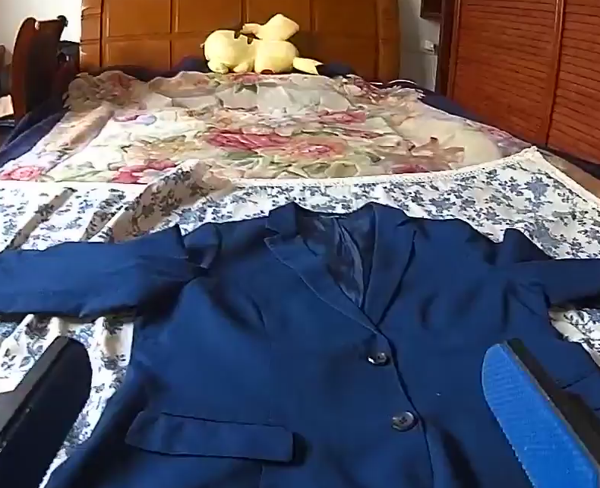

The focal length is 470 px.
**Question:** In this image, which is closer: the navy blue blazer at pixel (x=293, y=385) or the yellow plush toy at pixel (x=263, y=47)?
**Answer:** the navy blue blazer

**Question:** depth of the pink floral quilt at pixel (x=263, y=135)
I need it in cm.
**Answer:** 124.4 centimetres

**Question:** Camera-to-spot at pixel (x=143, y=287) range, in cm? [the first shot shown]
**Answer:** 50.2 centimetres

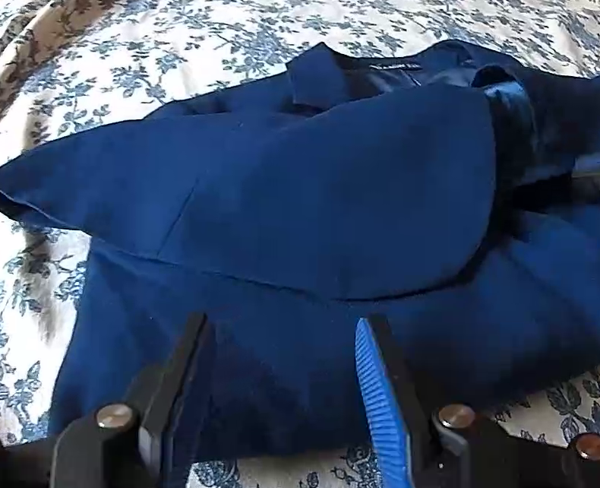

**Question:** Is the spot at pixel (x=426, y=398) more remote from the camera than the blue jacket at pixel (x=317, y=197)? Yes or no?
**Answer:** no

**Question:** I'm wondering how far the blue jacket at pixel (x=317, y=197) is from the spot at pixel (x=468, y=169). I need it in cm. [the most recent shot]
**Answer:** 7.1 centimetres

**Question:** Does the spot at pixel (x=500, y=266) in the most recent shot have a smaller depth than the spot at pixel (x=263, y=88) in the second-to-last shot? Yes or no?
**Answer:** yes

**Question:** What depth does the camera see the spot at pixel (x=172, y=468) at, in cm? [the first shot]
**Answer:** 30.3 centimetres

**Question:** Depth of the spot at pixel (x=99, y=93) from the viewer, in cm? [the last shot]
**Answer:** 35.7 centimetres

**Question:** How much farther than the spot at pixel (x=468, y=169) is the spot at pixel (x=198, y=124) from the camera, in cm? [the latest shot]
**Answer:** 3.2 centimetres

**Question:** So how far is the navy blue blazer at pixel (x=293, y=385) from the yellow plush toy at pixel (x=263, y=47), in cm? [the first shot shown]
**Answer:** 164.1 centimetres

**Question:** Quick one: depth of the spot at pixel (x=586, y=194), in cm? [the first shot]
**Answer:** 80.1 centimetres

